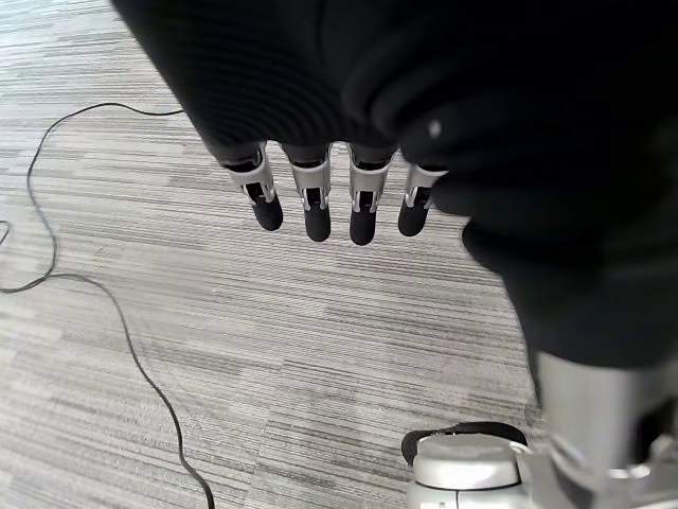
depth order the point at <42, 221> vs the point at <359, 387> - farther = The point at <42, 221>
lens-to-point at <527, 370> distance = 0.59 m
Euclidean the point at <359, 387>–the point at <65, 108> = 1.35 m
